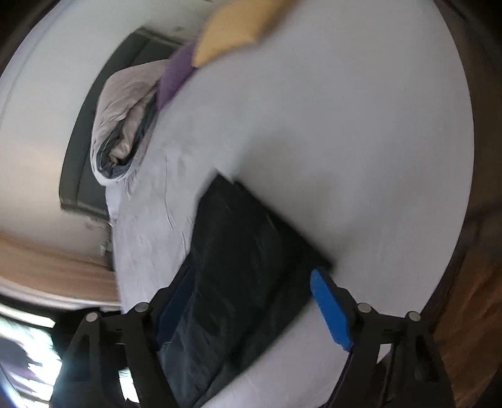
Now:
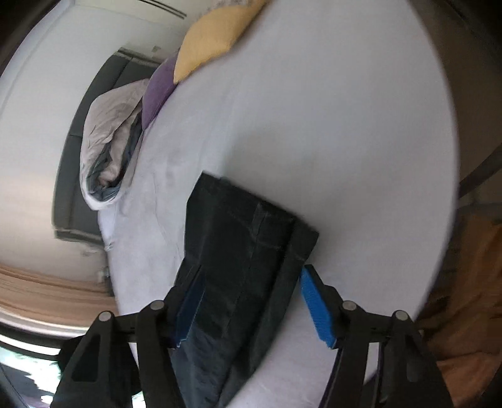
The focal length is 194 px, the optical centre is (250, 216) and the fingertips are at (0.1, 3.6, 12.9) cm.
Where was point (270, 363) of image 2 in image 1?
[262, 363]
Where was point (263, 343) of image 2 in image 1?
[261, 342]
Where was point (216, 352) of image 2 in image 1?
[212, 347]
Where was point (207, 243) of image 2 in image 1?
[213, 246]
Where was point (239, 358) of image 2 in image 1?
[232, 357]
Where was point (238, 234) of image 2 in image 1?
[245, 240]
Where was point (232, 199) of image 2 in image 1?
[241, 207]
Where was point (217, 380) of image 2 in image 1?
[209, 372]
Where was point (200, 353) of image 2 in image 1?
[196, 346]
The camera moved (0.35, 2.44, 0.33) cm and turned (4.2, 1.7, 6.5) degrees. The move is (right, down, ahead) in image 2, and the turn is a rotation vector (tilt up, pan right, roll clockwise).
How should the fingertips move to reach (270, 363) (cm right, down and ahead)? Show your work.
In image 1: (262, 363)
Lens distortion: too large to triangulate
Depth: about 16.6 cm
Right of the camera: about 2.3 cm
Down from the camera: about 16.1 cm
From the fingertips = (right, down, depth) - fingertips = (2.3, 16.1, 16.6) - (0.1, 3.6, 12.9) = (2.2, 12.5, 3.7) cm
Between the fingers? no
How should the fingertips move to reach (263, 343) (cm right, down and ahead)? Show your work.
In image 1: (261, 342)
Lens distortion: too large to triangulate
Depth: about 16.2 cm
Right of the camera: about 1.4 cm
Down from the camera: about 12.5 cm
From the fingertips = (right, down, depth) - fingertips = (1.4, 12.5, 16.2) - (0.1, 3.6, 12.9) = (1.3, 8.9, 3.3) cm
Between the fingers? no
